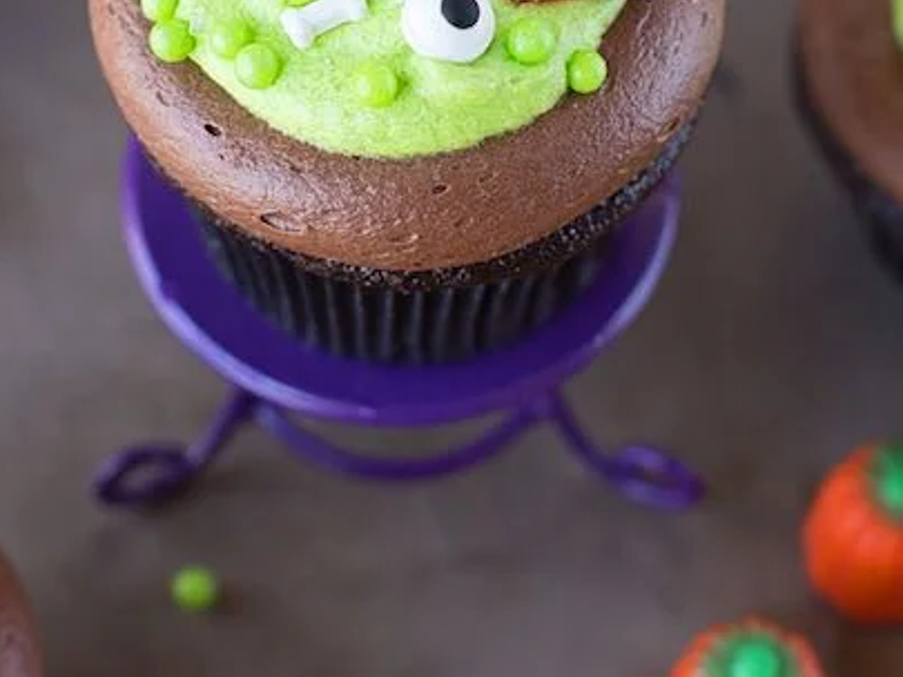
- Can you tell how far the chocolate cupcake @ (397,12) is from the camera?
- I'd estimate 13.1in.
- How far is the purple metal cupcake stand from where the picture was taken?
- Maybe 14.6in.
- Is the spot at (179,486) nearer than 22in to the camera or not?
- yep
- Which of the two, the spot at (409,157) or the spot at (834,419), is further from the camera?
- The spot at (834,419) is more distant.
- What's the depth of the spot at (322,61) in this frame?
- Roughly 13.1in.
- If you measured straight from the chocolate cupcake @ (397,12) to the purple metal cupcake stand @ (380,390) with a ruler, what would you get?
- Close to 2.4in.
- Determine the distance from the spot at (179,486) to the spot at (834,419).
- My estimate is 3.3in.
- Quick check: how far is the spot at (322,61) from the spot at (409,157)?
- Roughly 0.5in.
